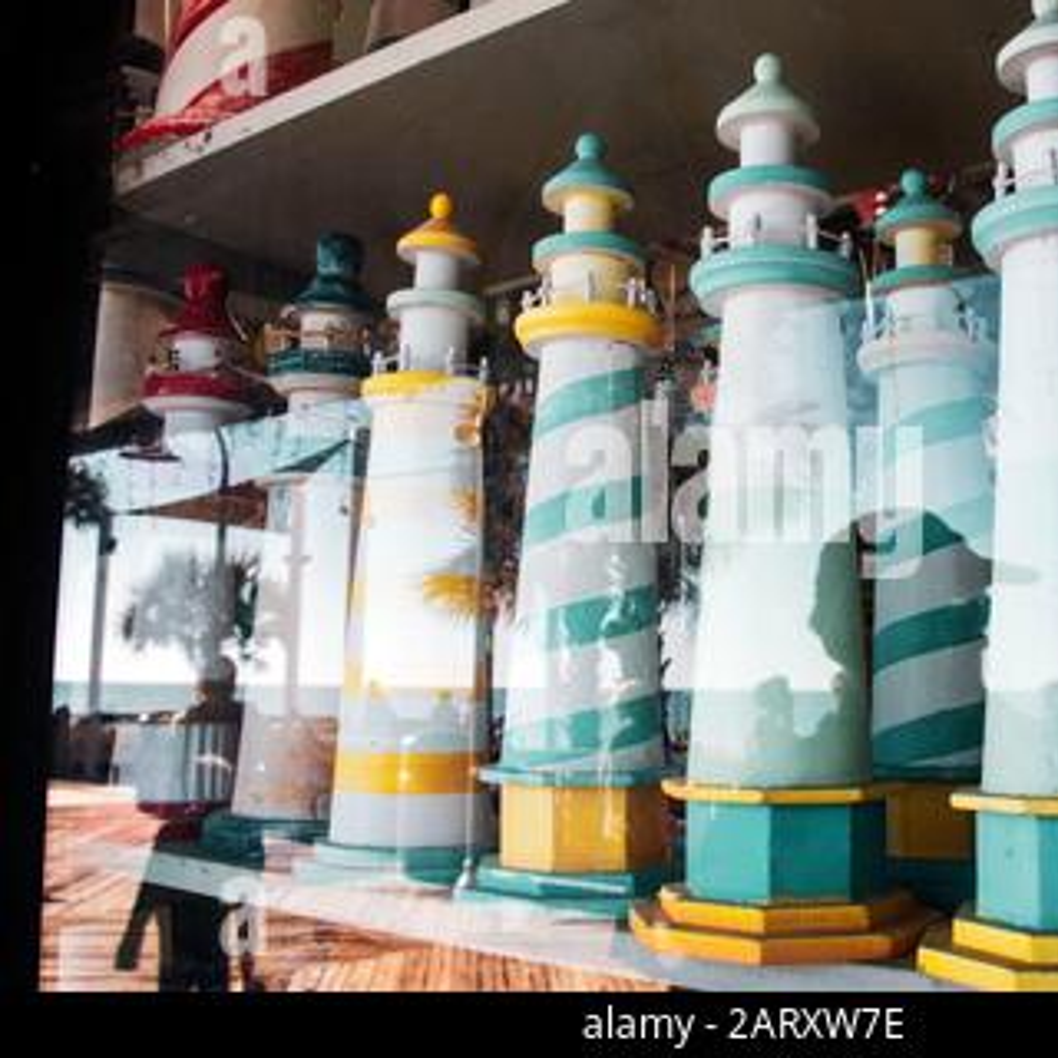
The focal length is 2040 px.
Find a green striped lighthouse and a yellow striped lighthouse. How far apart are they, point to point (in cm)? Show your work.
Green striped lighthouse: at (583, 573), depth: about 96.0 cm
Yellow striped lighthouse: at (418, 593), depth: about 98.9 cm
Offset in the image plane: about 8.3 cm
Depth offset = 98.9 - 96.0 = 2.9 cm
Total distance = sqrt(offset in the image plane^2 + depth offset^2) = sqrt(8.3^2 + 2.9^2) = 8.8 cm
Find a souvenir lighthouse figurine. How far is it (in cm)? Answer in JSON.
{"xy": [805, 586], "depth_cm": 90.9}
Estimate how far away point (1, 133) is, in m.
0.898
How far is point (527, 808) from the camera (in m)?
0.951
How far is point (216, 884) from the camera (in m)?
0.951
